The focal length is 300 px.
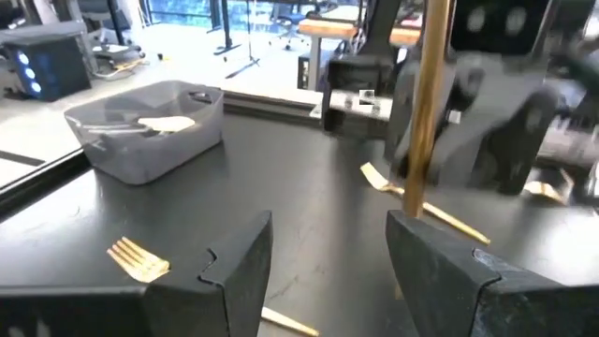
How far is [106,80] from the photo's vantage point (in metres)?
3.122

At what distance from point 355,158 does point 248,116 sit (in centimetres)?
24.7

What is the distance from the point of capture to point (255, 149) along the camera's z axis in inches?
19.90

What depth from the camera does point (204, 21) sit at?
172.04 inches

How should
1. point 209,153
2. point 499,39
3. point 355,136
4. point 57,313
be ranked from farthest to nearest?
point 209,153 → point 355,136 → point 499,39 → point 57,313

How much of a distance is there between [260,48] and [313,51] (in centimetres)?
262.7

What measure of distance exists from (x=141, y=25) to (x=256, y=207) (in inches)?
203.92

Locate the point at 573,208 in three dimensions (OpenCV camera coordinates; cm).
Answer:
(36.3, 4.9, 40.3)

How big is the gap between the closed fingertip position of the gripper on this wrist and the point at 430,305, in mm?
42

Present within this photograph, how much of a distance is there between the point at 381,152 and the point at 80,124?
1.440 feet

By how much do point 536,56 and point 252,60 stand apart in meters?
3.987

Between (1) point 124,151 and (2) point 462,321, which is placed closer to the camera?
(2) point 462,321

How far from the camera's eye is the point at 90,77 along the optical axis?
300.7 centimetres

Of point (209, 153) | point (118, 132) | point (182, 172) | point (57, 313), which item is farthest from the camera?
point (209, 153)

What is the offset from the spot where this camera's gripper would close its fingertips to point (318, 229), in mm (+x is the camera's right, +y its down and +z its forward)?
(9, 49, 244)

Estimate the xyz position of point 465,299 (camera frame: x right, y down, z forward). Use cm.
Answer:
(3.4, 2.7, 6.3)

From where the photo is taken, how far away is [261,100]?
65.9 cm

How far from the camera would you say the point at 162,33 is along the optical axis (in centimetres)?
473.4

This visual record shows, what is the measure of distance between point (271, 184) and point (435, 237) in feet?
1.153

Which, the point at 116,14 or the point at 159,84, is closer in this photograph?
the point at 159,84

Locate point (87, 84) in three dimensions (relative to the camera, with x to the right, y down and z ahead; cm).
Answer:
(-209.6, -84.6, 292.5)

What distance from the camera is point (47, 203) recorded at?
37.6 cm

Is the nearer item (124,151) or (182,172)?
(124,151)

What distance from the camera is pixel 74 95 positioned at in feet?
9.258

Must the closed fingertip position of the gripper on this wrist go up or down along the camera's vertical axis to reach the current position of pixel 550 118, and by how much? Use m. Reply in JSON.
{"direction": "up", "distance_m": 0.043}

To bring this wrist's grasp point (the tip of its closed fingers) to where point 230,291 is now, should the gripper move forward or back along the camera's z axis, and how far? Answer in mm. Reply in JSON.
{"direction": "back", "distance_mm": 48}

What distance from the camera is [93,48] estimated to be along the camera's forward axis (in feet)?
10.964
